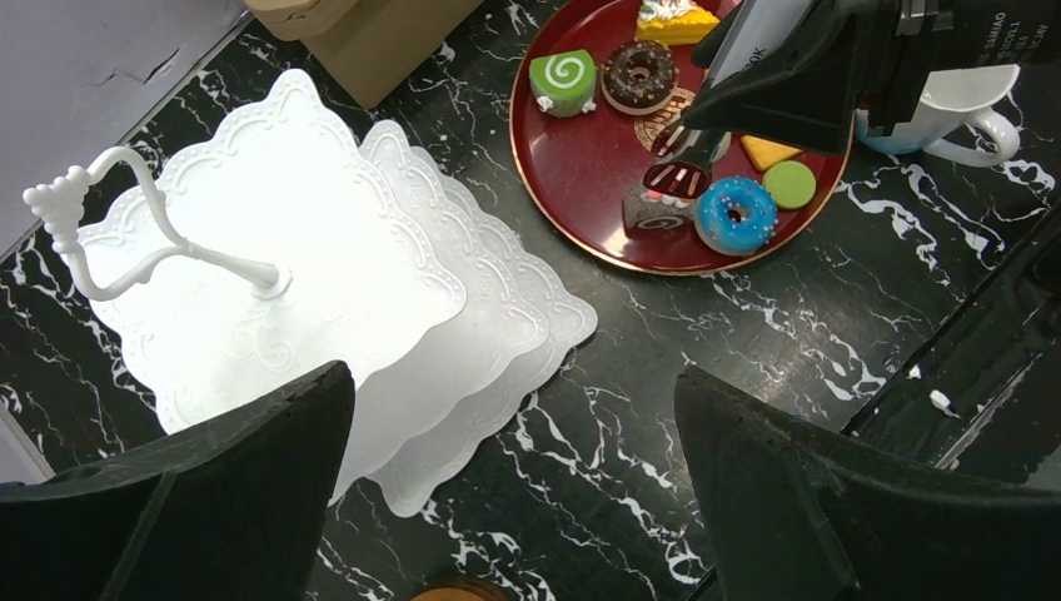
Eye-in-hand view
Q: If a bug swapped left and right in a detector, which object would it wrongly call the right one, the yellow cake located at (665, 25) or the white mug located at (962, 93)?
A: The yellow cake
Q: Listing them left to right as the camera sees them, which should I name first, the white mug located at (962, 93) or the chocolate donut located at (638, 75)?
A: The chocolate donut
